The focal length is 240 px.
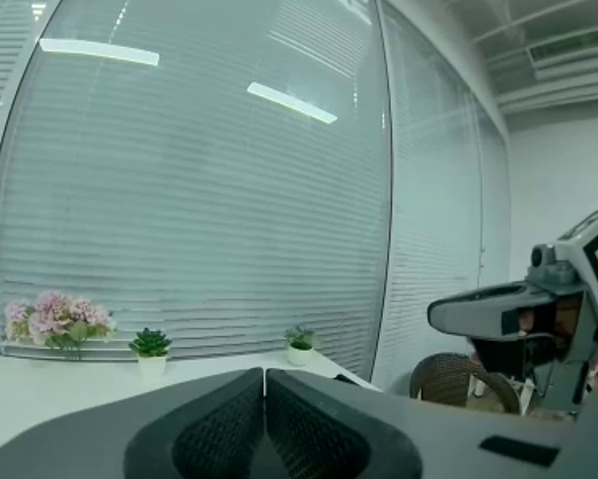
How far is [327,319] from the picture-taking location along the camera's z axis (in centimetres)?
69.3

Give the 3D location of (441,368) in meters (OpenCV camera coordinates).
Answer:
(0.670, 0.575, 0.972)

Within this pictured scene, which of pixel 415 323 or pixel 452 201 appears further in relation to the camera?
pixel 452 201

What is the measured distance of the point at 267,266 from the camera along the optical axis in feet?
1.892

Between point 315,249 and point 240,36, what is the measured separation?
24.41 inches

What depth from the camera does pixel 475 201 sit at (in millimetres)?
1461

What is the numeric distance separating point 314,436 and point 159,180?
0.500 meters

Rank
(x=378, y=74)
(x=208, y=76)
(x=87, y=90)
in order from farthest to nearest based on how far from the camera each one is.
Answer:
1. (x=378, y=74)
2. (x=208, y=76)
3. (x=87, y=90)

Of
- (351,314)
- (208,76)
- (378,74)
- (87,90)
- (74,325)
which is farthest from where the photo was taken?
(378,74)

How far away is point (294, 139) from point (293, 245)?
28.2 centimetres

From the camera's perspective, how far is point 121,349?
37.3cm

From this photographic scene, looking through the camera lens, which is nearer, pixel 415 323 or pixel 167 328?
pixel 167 328

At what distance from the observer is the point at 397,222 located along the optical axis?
34.88 inches

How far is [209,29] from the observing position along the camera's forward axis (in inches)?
19.02

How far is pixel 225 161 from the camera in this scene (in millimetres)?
515

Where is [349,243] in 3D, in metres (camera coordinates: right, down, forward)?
(0.154, 0.012, 0.740)

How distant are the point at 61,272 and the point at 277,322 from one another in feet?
1.633

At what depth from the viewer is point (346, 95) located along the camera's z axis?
0.747 m

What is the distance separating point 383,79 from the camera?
0.881 metres

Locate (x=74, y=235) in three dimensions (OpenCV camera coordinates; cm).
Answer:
(-41.4, -1.3, 33.6)

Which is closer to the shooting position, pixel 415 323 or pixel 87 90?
pixel 87 90

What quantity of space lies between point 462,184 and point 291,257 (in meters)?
1.261

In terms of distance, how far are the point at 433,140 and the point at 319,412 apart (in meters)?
1.340
